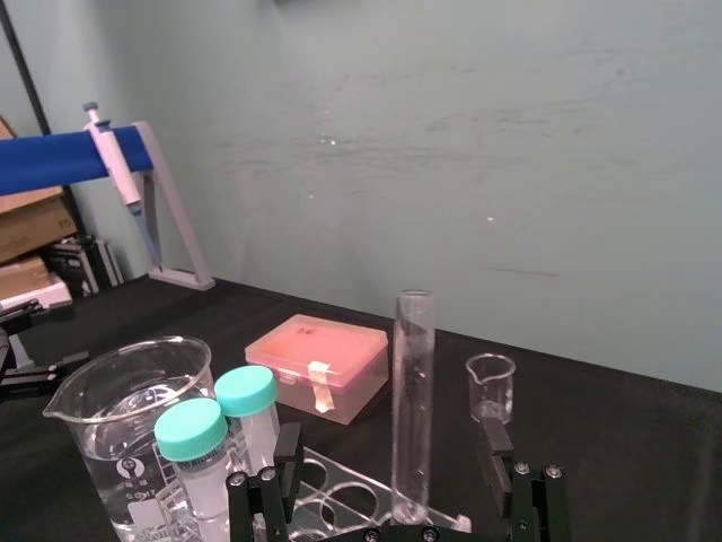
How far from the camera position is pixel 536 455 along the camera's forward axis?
34.5cm

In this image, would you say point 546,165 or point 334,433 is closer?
point 334,433

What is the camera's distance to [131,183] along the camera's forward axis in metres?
0.64

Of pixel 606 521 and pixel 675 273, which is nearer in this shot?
pixel 606 521

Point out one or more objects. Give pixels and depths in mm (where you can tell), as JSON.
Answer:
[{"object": "pink box", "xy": [299, 344], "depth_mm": 435}, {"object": "beaker", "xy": [114, 453]}, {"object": "tape strip", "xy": [324, 387], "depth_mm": 393}]

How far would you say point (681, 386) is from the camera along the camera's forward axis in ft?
1.29

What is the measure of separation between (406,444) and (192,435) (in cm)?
10.5

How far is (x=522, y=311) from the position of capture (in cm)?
77.5

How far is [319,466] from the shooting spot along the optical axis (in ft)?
1.17

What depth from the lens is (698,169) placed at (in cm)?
55.7

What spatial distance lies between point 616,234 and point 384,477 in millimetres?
508

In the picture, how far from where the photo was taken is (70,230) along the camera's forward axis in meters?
1.67

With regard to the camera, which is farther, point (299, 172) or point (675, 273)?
point (299, 172)

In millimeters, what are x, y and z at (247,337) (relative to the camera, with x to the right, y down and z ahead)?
(-153, 76, 575)

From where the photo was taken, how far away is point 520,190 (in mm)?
698

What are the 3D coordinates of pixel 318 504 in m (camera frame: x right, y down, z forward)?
(-0.034, 0.166, 0.325)

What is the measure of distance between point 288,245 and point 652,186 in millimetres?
752

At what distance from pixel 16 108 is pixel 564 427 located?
85.47 inches
